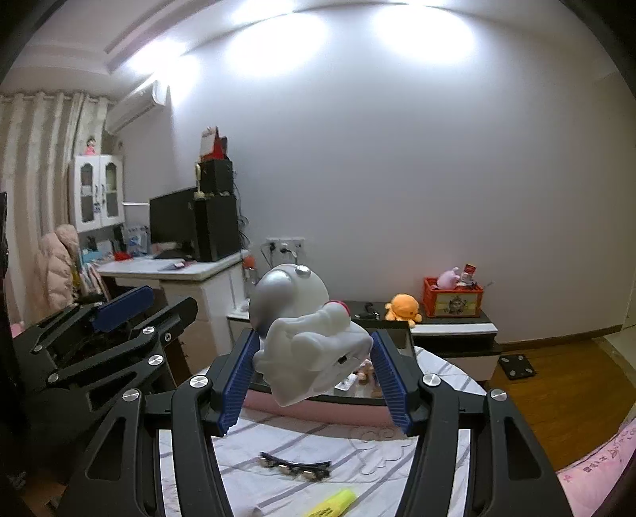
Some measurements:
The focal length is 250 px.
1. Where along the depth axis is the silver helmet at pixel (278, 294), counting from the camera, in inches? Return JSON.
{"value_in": 4.4}
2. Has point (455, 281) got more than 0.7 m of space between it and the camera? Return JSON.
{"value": true}
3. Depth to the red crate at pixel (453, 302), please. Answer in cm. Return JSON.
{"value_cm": 116.1}
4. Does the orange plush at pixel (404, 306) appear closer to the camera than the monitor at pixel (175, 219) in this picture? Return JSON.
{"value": true}
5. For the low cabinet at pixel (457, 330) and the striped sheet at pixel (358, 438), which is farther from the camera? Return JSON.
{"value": "low cabinet"}
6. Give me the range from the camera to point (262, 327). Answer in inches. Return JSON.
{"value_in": 4.4}
